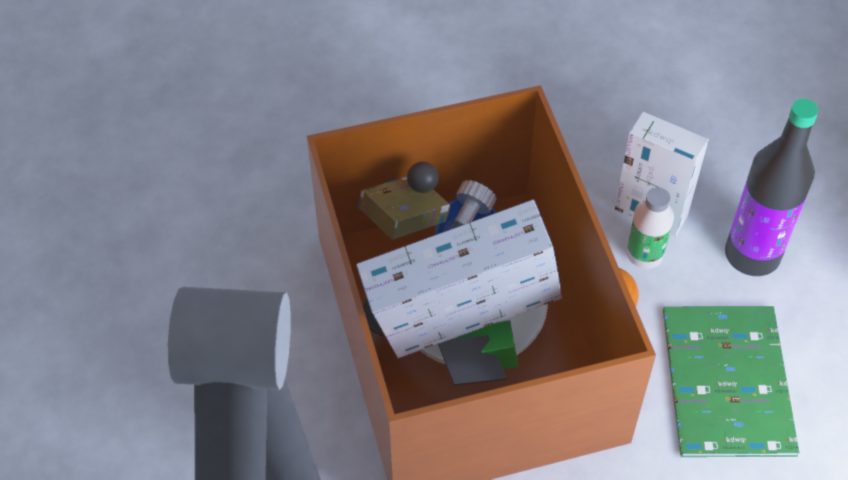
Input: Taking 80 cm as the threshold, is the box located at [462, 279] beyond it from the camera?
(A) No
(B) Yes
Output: B
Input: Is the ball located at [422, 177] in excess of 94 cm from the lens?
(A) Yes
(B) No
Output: A
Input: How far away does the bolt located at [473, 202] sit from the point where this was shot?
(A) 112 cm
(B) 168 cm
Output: B
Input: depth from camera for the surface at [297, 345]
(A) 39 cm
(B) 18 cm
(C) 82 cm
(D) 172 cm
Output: D
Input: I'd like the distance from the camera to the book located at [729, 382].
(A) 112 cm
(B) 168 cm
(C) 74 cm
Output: B
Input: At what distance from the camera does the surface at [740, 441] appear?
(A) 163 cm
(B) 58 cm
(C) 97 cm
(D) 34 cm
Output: A
